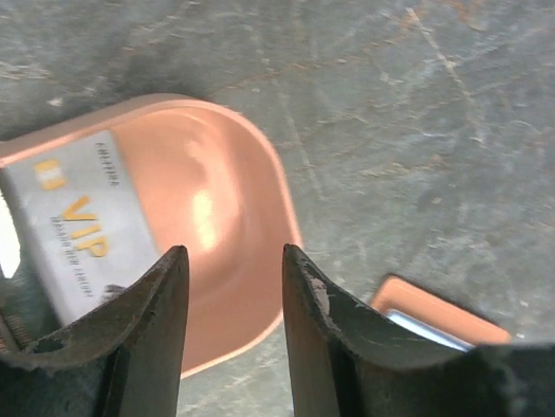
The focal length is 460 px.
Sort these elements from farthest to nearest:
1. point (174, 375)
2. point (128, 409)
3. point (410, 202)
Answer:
point (410, 202)
point (174, 375)
point (128, 409)

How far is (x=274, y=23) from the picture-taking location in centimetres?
18.6

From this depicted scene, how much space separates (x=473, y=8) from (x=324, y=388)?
20.6cm

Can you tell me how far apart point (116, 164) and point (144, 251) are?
1.55 inches

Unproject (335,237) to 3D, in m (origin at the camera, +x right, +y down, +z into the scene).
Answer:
(0.028, 0.014, 0.232)

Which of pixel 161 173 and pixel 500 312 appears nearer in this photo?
pixel 161 173

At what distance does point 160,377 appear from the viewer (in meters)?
0.09

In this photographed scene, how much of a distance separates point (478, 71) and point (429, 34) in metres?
0.04

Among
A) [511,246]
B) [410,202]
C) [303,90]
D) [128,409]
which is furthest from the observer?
[511,246]

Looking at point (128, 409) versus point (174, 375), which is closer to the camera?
point (128, 409)

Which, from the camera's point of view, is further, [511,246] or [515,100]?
[511,246]

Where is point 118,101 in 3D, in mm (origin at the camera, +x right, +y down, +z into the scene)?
(-62, -42, 173)

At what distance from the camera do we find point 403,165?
0.764 ft

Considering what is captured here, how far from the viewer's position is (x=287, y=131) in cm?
20.4

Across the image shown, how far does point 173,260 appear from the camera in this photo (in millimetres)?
124

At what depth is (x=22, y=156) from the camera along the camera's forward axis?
0.486 feet

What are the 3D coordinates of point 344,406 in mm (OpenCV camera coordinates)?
(9, 26, 62)

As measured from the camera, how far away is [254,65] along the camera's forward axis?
0.620ft

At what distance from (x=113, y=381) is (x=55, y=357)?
0.01 m

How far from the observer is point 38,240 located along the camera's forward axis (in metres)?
0.17

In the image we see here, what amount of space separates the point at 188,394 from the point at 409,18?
209 mm

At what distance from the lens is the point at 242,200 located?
198 mm

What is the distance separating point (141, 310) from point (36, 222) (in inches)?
4.10
